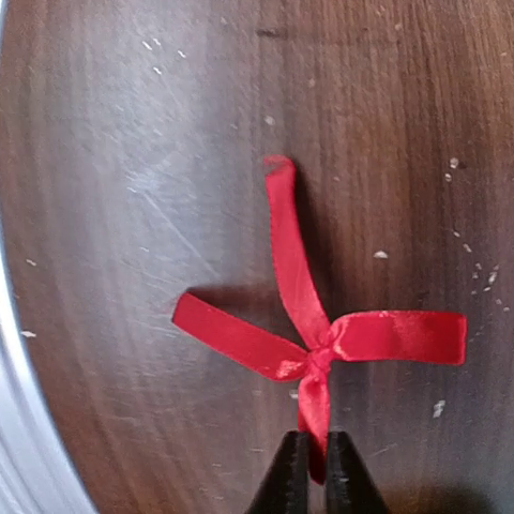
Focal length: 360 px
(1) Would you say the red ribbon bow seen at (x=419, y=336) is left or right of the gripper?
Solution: That's right.
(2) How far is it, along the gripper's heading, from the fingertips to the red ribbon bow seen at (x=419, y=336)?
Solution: About 0.5 inches along the axis.
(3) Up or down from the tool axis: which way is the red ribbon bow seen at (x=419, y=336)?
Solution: The gripper should go up.
